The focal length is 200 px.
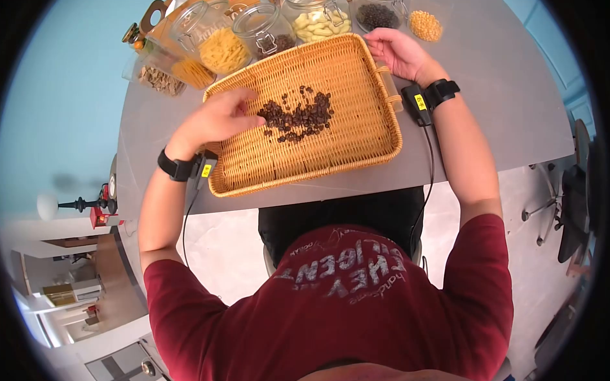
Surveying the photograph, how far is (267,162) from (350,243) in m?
0.22

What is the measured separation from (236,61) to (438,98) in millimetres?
398

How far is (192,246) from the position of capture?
122.0cm

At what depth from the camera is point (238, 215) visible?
1299 mm

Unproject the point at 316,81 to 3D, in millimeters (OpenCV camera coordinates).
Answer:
(24, -207, 336)

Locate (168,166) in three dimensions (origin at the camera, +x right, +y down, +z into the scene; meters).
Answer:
(-0.203, -0.036, 0.245)

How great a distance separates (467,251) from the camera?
0.668 feet

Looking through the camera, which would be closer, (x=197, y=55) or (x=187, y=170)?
(x=187, y=170)

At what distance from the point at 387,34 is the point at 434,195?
0.86 meters

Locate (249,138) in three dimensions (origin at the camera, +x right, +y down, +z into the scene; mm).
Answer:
(-110, -103, 374)

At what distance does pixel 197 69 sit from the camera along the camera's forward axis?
34.8 centimetres

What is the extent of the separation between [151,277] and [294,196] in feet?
0.96

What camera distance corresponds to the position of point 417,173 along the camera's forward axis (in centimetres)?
30.2

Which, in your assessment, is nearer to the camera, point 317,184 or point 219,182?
point 317,184

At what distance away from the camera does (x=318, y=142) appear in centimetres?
33.9

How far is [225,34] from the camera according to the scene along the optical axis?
31.1cm

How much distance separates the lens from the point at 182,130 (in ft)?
0.81

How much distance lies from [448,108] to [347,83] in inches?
7.31

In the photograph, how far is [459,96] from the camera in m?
0.21

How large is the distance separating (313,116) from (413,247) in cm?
43.9
